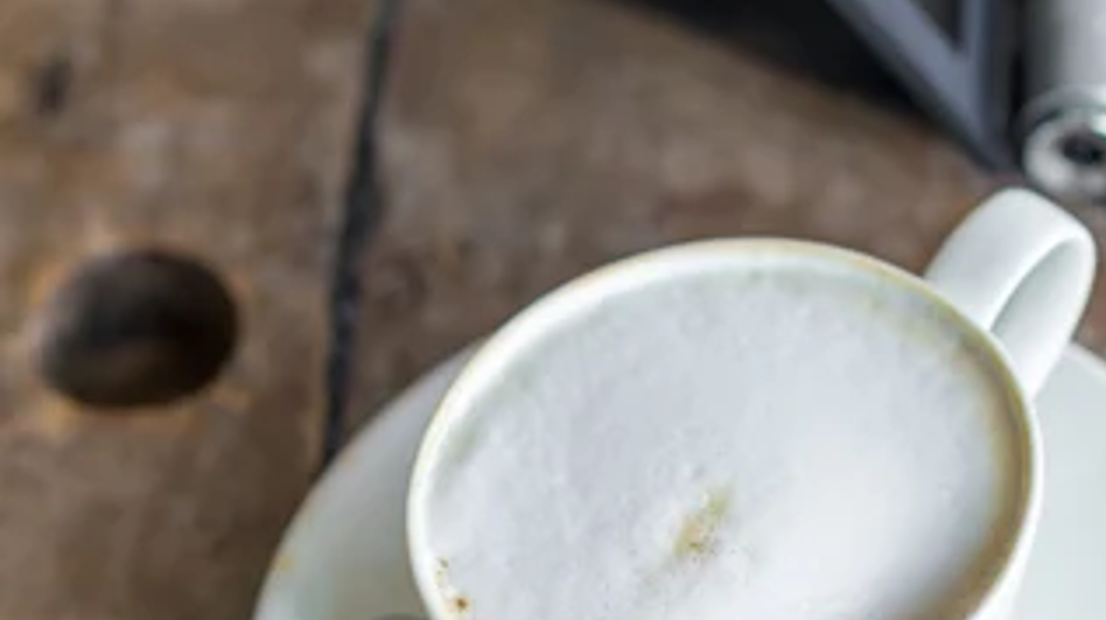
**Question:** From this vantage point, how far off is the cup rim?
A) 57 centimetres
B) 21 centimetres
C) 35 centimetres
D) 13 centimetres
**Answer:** A)

